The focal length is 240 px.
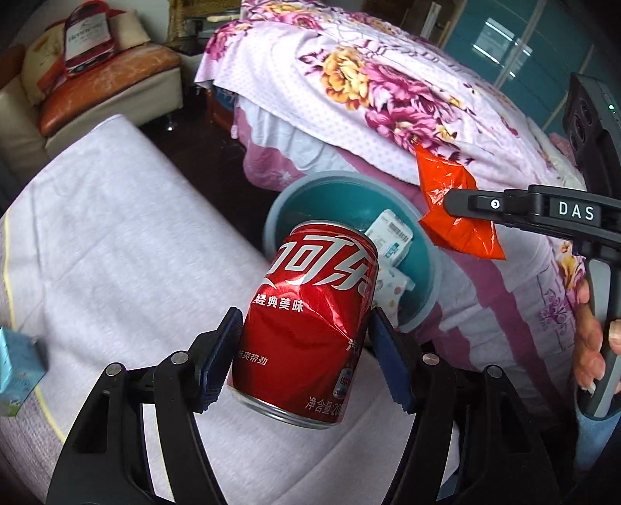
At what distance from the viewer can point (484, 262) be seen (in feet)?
1.020

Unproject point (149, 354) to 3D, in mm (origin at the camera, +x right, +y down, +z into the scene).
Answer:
(-109, 72, 132)

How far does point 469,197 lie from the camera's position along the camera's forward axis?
122mm

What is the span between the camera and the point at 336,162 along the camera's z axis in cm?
43.2

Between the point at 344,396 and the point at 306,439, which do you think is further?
the point at 306,439

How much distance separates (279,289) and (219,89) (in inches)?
27.55

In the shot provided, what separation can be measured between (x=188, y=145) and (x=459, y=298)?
115.0cm

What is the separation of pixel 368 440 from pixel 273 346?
12.6 cm

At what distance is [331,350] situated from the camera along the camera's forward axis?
0.279 feet

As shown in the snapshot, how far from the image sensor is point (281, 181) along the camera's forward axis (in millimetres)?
603

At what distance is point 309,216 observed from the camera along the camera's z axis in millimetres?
360

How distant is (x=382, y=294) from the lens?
10.13 inches

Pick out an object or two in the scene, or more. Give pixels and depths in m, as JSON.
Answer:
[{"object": "dented red Coca-Cola can", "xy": [311, 323], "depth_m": 0.090}]

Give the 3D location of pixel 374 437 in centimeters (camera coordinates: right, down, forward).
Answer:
(5.2, 13.8, 13.2)

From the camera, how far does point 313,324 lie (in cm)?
8.9

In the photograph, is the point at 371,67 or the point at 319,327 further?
the point at 371,67

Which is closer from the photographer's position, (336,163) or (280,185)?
(336,163)

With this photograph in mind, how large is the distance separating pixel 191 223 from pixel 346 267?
14.3 centimetres
